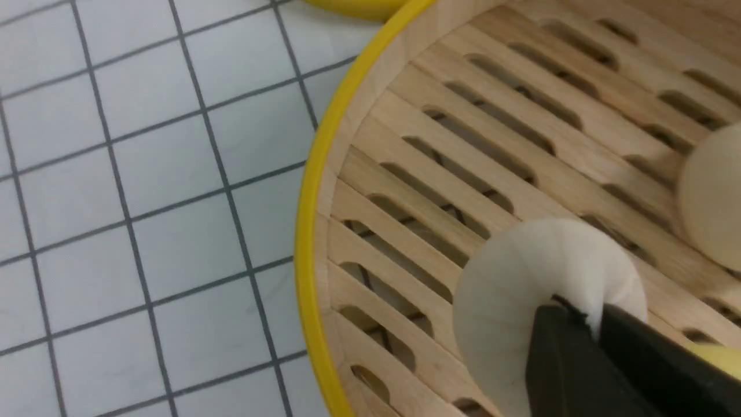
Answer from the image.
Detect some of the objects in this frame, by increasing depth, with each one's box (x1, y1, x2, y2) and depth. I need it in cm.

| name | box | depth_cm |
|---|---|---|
| yellow object | [295, 0, 435, 417] | 16.0 |
| round wooden slatted tray | [296, 0, 741, 417] | 21.2 |

